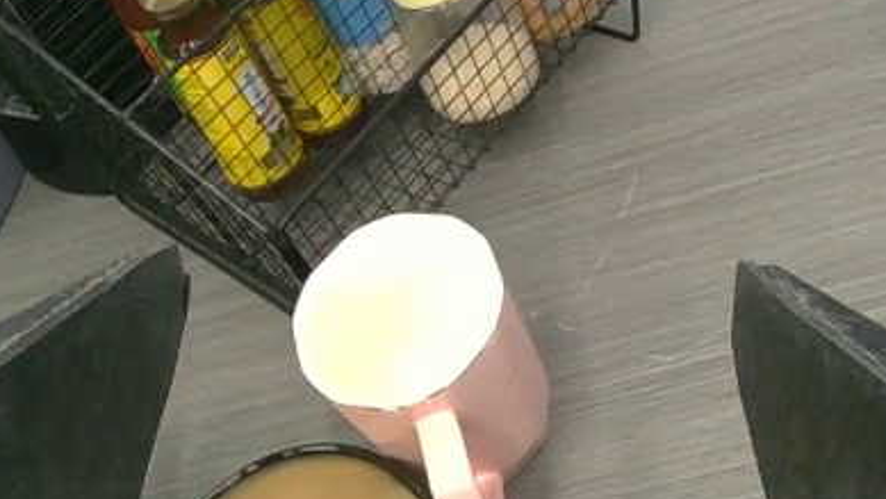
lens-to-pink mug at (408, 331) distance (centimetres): 35.6
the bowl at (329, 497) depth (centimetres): 40.0
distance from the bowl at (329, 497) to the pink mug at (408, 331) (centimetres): 9.4
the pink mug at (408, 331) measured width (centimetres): 7.4
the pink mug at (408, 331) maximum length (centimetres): 11.5
